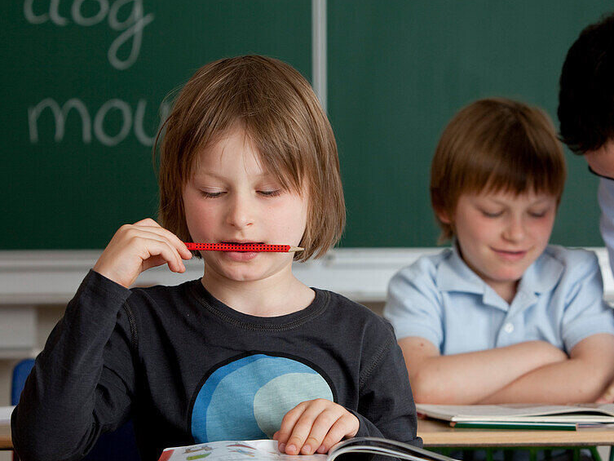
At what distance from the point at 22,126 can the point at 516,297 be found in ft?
5.91

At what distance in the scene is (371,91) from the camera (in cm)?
293

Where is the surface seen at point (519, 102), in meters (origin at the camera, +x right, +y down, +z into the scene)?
(0.54, -0.32, 2.12)

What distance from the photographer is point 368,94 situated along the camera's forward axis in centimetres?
293

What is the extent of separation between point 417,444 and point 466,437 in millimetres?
176

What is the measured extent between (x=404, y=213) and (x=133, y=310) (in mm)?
1830

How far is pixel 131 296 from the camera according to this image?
1224 mm

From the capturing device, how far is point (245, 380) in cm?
115

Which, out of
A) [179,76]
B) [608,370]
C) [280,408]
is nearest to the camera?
[280,408]

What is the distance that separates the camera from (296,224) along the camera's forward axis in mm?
1168

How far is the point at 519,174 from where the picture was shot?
1866mm

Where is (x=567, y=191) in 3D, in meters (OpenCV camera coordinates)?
(0.93, -0.14, 2.96)

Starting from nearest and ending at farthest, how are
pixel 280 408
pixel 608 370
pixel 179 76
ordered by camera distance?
pixel 280 408, pixel 608 370, pixel 179 76

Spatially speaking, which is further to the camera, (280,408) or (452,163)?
(452,163)

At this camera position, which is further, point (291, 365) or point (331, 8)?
point (331, 8)

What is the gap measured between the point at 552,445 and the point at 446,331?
0.65 m

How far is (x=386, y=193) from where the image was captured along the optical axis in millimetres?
2930

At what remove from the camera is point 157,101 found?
289cm

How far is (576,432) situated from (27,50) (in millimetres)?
2279

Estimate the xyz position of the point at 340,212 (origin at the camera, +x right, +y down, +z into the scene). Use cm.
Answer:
(5, -3, 133)

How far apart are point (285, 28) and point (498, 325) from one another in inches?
57.2

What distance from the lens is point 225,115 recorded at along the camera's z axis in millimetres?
1172

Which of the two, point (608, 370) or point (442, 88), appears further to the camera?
point (442, 88)
